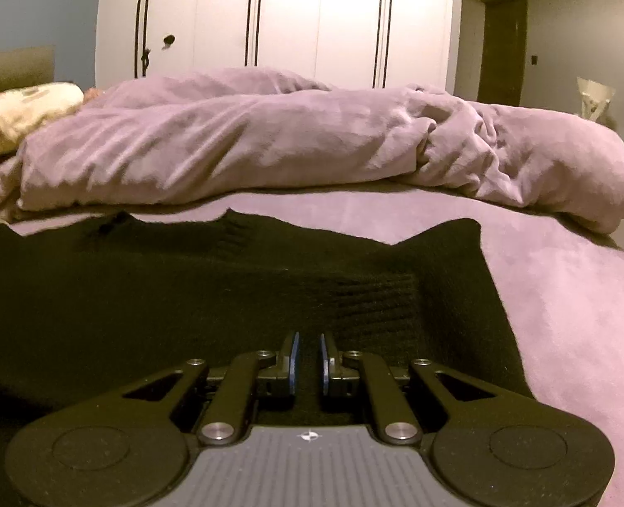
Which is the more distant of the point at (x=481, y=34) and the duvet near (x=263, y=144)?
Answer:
The point at (x=481, y=34)
